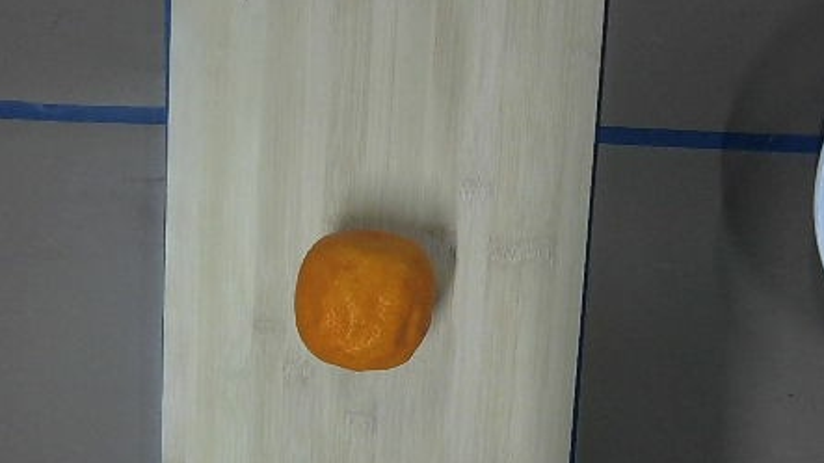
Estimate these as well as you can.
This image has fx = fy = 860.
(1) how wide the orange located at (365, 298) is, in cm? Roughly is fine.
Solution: Roughly 8 centimeters.
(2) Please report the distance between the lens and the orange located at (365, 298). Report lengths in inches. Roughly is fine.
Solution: Roughly 17 inches.
